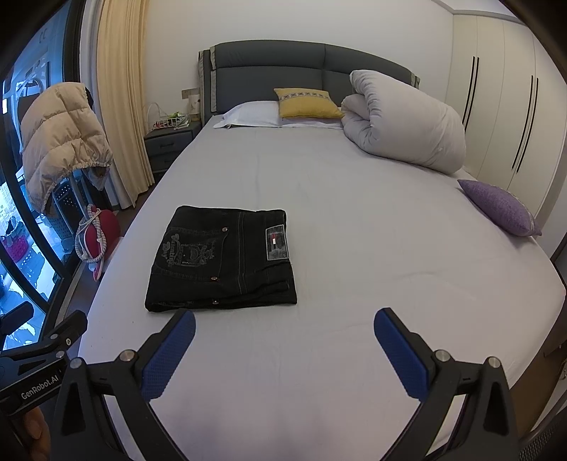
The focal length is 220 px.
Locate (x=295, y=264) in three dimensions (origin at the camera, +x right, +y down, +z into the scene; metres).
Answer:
(0.018, 0.034, 0.379)

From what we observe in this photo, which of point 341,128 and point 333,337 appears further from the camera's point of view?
point 341,128

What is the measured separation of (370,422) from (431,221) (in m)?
0.507

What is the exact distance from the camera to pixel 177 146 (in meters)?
1.385

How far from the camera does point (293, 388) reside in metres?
0.220

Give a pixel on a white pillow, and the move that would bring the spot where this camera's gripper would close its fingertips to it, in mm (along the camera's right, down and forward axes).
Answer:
(251, 114), offset (-205, -829, 1017)

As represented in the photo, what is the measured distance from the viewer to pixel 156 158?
1440mm

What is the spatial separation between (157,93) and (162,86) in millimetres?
71

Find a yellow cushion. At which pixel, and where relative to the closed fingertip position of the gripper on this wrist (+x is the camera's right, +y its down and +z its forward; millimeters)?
(308,102), offset (141, -885, 974)

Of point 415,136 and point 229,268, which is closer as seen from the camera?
point 229,268

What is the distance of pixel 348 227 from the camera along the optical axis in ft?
1.501

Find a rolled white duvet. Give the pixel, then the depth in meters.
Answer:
(407, 120), 0.696 meters

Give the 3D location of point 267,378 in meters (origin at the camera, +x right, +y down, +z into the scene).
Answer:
(-0.021, 0.161, 0.229)

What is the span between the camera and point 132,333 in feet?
0.837

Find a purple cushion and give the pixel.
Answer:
(499,207)

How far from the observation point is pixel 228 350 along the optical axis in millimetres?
252

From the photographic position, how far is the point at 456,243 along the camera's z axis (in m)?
0.434

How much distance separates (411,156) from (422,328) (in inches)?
31.90

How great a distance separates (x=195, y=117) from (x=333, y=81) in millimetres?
1128

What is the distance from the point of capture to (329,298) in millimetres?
321

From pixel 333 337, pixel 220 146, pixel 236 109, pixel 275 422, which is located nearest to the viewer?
pixel 275 422
